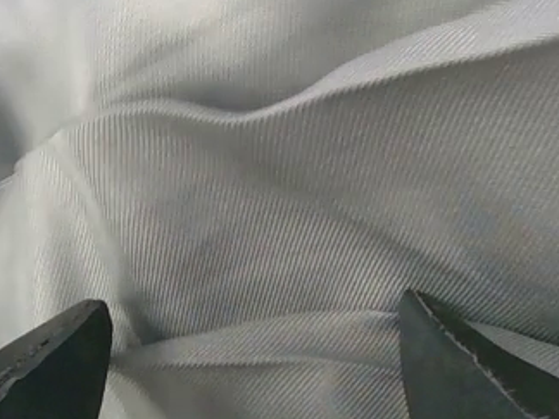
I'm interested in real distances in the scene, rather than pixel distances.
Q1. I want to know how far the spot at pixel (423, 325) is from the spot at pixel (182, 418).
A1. 68 millimetres

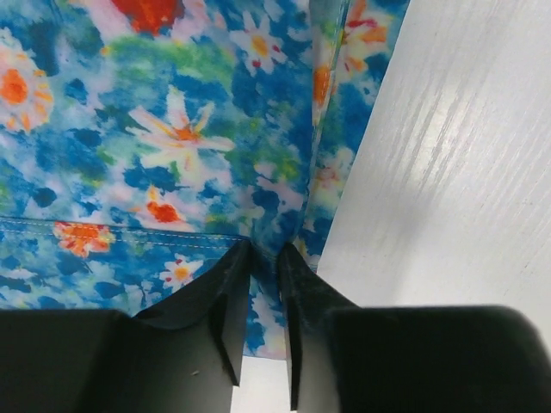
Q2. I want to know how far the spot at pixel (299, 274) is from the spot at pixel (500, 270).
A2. 96 millimetres

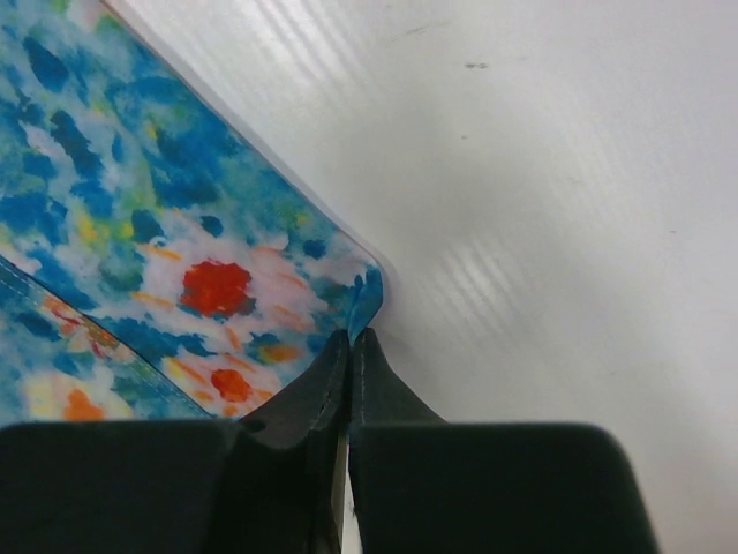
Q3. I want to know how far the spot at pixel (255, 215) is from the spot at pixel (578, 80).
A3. 100 millimetres

